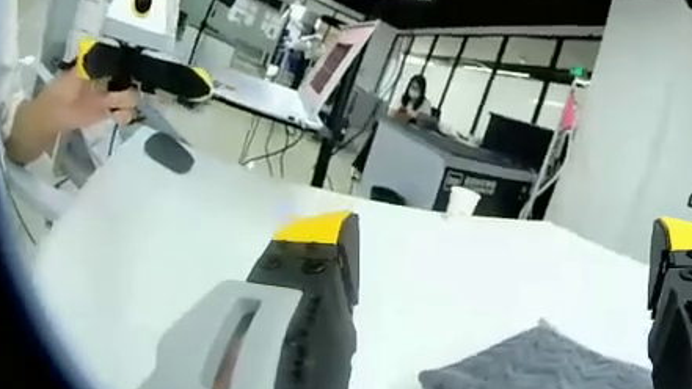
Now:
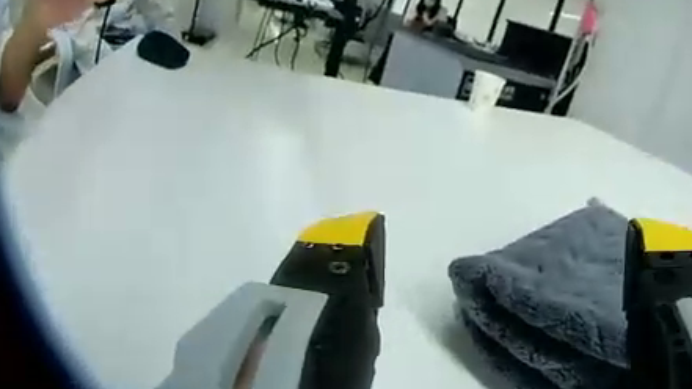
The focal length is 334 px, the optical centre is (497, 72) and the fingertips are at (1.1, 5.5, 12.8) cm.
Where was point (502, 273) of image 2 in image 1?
[457, 381]
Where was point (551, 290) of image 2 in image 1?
out of view
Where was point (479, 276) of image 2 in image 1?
[439, 384]
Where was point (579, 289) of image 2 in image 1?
out of view
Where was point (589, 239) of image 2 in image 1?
[529, 355]
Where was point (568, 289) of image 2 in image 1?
out of view
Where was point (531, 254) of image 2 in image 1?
[480, 368]
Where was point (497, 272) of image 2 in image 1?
[453, 380]
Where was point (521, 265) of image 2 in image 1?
[472, 376]
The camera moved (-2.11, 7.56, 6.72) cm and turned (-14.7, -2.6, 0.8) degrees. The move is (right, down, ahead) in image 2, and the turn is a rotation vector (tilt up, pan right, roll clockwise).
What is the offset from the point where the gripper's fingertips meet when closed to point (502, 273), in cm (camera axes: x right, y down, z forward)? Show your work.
Match in image 1: (457, 381)
Lens distortion: too large to triangulate
Depth by eye ≈ 15.1 cm
Right of the camera ≈ 0.3 cm
Down from the camera ≈ 10.5 cm
From the fingertips = (right, down, depth) − fingertips = (0.3, 10.5, 15.1) − (1.1, 5.5, 12.8) = (-0.8, 5.0, 2.3) cm
If I closed now, would that point be between the fingertips? no
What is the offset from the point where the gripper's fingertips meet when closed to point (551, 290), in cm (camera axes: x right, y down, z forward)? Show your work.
Match in image 1: out of view, so can't triangulate
Depth by eye ≈ 14.2 cm
Right of the camera ≈ 2.8 cm
Down from the camera ≈ 11.2 cm
From the fingertips = (right, down, depth) − fingertips = (2.8, 11.2, 14.2) − (1.1, 5.5, 12.8) = (1.7, 5.7, 1.4) cm
If I closed now, would that point be between the fingertips? no
